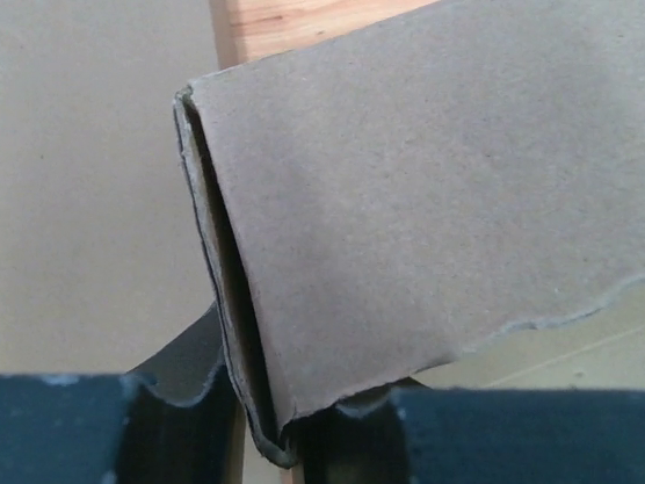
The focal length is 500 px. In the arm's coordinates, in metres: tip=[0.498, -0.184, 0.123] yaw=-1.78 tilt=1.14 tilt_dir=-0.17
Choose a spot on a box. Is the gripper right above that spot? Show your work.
Box: at (479, 165)
Spot straight below the gripper: (270, 284)
Error right in the image ≈ 0.045 m
Error up in the image ≈ 0.017 m
Image right, in the arm's axes = (cos(yaw), sin(yaw)) = (cos(-1.78), sin(-1.78)) = (-0.208, -0.978)
Image up, in the arm's axes = (-sin(yaw), cos(yaw)) = (0.978, -0.208)
Move = error right × image right + error up × image up = 0.045 × (-0.208, -0.978) + 0.017 × (0.978, -0.208) = (0.007, -0.048) m
Target = tip + move = (0.498, -0.184) + (0.007, -0.048) = (0.505, -0.232) m
Length of the move = √(0.007² + (-0.048)²) = 0.049 m
Lined up (within 0.02 m)? 0.049 ≥ 0.02, so no
